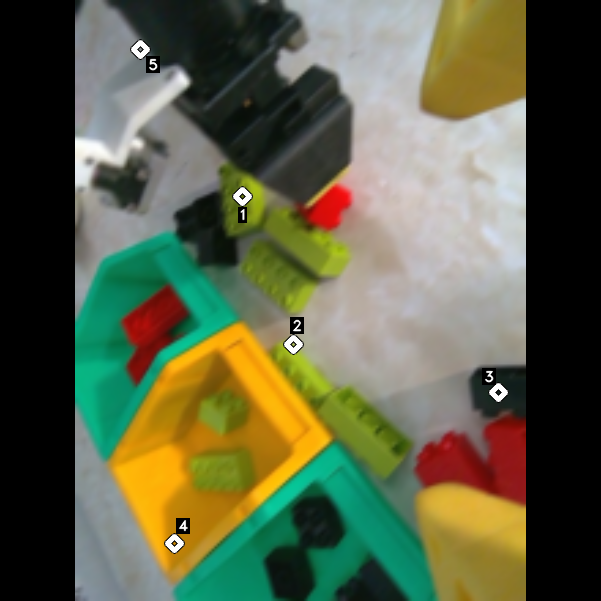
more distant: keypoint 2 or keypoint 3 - keypoint 2
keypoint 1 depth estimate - 310 mm
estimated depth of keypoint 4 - 309 mm
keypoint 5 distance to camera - 409 mm
